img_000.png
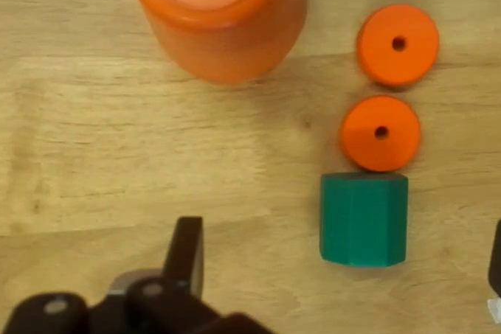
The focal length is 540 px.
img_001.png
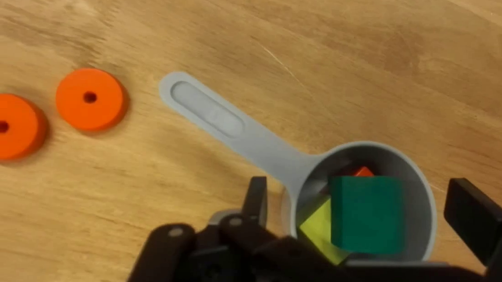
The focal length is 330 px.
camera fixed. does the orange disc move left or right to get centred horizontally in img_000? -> Left
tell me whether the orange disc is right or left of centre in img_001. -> Left
